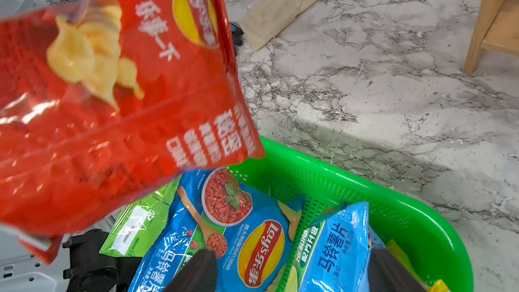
If the green bag near (140, 224) were shoved to the left across the picture, would it head toward the edge or the middle?
[A] the edge
[B] the middle
[A] the edge
Is the green bag near (140, 224)'s pixel x-coordinate less than half the image width?
[A] no
[B] yes
[B] yes
